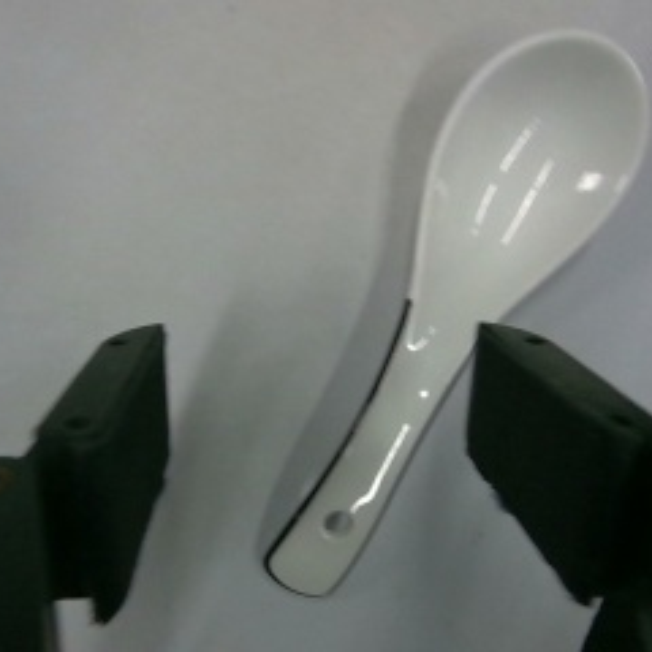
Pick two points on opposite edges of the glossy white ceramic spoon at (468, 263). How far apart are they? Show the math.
Actual span ≈ 14.8 cm
Edges: (279, 579), (604, 39)
Apparent span = √((604 − 279)² + (579 − 39)²) = 630 px
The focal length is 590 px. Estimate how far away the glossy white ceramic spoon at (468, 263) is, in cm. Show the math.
Depth = focal length × actual span ÷ apparent span = 590 × 14.8 ÷ 630 = 13.9 cm
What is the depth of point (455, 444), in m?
0.139
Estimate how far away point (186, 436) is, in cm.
13.3
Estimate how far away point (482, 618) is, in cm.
13.8
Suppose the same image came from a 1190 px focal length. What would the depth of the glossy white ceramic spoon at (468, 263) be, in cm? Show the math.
Depth = focal length × actual span ÷ apparent span = 1190 × 14.8 ÷ 630 = 28.0 cm
